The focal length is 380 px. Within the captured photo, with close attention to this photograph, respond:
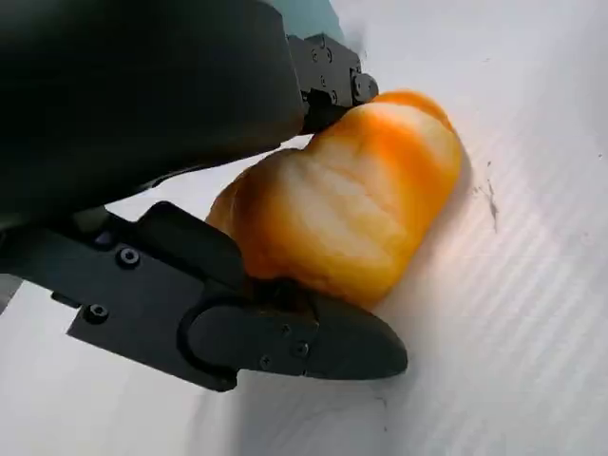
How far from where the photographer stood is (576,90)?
12.1 centimetres

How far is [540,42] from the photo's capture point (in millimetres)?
144

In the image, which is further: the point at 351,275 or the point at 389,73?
the point at 389,73

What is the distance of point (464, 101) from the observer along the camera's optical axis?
6.01 inches

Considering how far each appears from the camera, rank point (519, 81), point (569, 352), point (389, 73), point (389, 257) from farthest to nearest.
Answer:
point (389, 73) > point (519, 81) > point (389, 257) > point (569, 352)

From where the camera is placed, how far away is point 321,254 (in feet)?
0.340

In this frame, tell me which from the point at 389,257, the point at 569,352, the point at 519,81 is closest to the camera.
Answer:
the point at 569,352

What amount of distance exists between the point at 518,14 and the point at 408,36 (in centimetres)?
6.3

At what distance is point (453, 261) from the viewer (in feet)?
0.381

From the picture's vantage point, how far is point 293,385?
0.130 metres

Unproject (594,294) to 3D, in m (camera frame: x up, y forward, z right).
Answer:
(-0.016, 0.088, 0.068)

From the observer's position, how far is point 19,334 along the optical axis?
0.397m

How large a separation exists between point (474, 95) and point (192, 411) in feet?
0.574

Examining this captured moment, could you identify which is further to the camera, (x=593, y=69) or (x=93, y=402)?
(x=93, y=402)

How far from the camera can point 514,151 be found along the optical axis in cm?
12.3

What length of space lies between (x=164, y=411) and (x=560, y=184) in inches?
7.01

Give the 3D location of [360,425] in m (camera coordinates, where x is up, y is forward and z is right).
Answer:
(-0.056, 0.107, 0.015)

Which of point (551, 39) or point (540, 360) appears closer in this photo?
point (540, 360)

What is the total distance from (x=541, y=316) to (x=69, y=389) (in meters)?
0.275

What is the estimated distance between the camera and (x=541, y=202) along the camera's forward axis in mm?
108

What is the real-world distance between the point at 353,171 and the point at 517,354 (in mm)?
64

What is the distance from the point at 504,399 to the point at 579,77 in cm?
10.7

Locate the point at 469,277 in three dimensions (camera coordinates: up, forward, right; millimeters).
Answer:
(-14, 110, 47)
